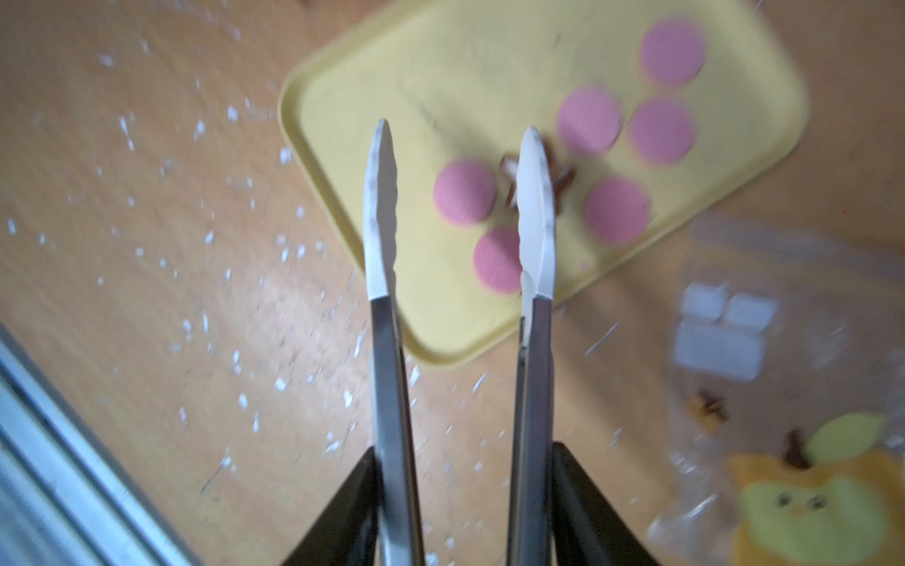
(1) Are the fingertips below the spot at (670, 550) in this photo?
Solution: no
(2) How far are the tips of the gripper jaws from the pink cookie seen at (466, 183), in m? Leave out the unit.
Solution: 0.167
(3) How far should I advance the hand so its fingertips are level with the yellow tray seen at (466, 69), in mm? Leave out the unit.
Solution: 198
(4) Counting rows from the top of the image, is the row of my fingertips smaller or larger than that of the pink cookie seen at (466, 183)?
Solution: larger
